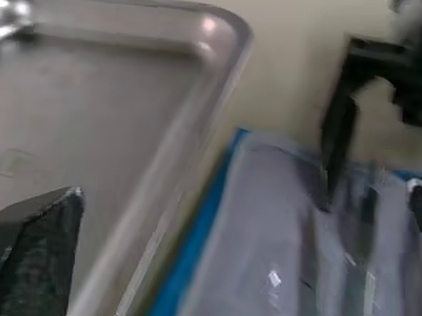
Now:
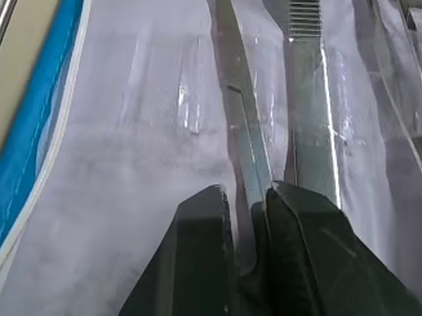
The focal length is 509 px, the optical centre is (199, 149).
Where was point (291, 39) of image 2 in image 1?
[353, 261]
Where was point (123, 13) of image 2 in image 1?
[243, 215]
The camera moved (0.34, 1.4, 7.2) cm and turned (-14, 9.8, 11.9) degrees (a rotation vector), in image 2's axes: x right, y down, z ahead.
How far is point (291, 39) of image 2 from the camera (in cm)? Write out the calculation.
Same point in image 1: (353, 261)
Lens distortion: small
With the camera's turn undone = (353, 261) rotated by (14, -9.8, -11.9) degrees = (266, 110)
Parallax in y = 110 - 39 = 71 px
Pixels from centre = 110 - 149 = -39 px
Depth = (focal length × move down - pixels from centre × move ahead) / parallax = (509 × 1.4 - (-39) × 7.2) / 71 = (712.6 - (-280.8)) / 71 = 993.4 / 71 = 14.0 cm
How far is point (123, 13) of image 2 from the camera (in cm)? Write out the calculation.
Same point in image 1: (243, 215)
Lens distortion: small
With the camera's turn undone = (243, 215) rotated by (14, -9.8, -11.9) degrees = (156, 89)
Parallax in y = 89 - 13 = 76 px
Pixels from centre = 89 - 149 = -60 px
Depth = (focal length × move down - pixels from centre × move ahead) / parallax = (509 × 1.4 - (-60) × 7.2) / 76 = (712.6 - (-432)) / 76 = 1144.6 / 76 = 15.1 cm
